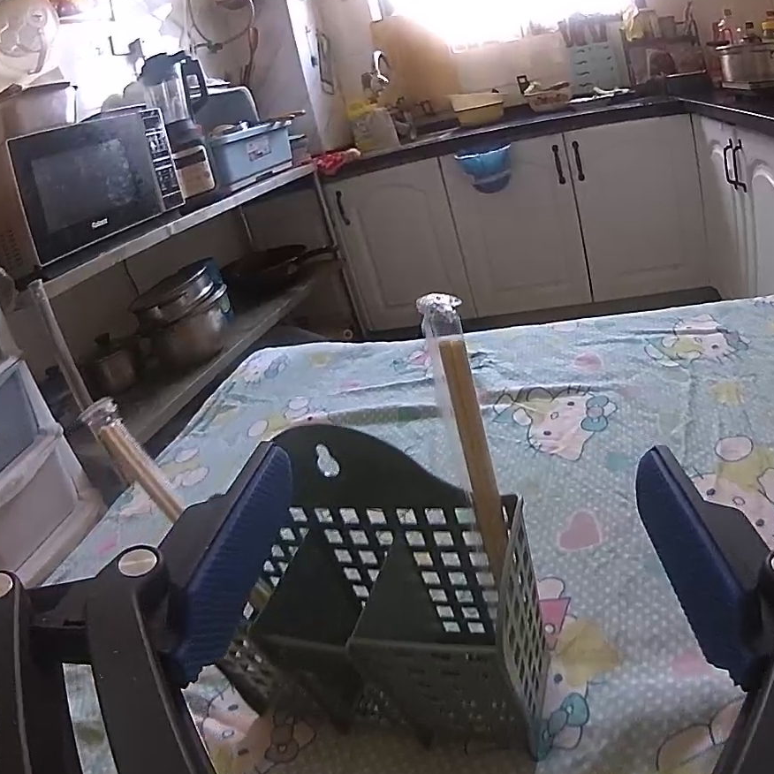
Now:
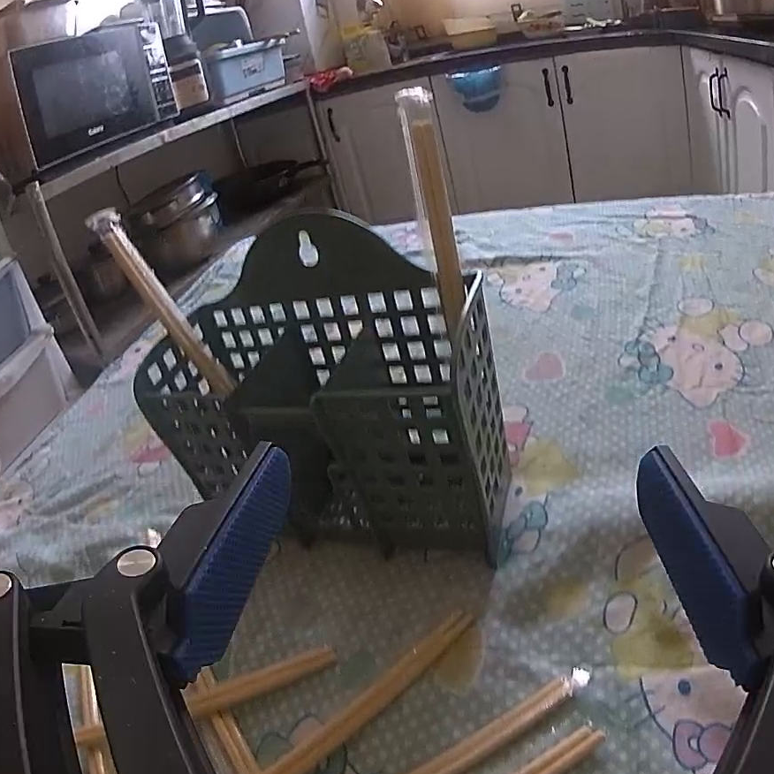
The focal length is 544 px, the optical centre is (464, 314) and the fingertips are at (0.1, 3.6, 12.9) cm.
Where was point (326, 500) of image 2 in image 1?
[359, 690]
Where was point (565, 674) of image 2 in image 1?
out of view
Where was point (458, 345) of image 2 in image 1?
[500, 581]
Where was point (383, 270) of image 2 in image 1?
[411, 486]
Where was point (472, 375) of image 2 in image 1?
[513, 605]
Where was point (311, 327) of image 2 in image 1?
[336, 532]
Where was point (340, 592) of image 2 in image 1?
out of view
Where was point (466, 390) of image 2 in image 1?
[508, 619]
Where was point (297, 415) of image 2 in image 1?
[330, 651]
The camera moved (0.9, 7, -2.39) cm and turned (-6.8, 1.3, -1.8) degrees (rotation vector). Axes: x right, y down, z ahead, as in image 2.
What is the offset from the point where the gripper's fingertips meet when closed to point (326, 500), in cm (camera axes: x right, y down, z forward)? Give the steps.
Match in image 1: (359, 690)
Lens distortion: too large to triangulate
Depth by eye ≈ 26.1 cm
Right of the camera ≈ -7.0 cm
Down from the camera ≈ 9.5 cm
From the fingertips = (right, down, depth) − fingertips = (-7.0, 9.5, 26.1) − (0.1, 3.6, 12.9) = (-7.1, 5.9, 13.2) cm
Is that point where the fingertips would close? no
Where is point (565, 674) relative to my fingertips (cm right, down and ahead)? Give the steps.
Match in image 1: out of view, so can't triangulate
Depth by eye ≈ 18.7 cm
Right of the camera ≈ 4.2 cm
Down from the camera ≈ 14.9 cm
From the fingertips = (right, down, depth) − fingertips = (4.2, 14.9, 18.7) − (0.1, 3.6, 12.9) = (4.1, 11.3, 5.8) cm
Is that point where the fingertips would close? no
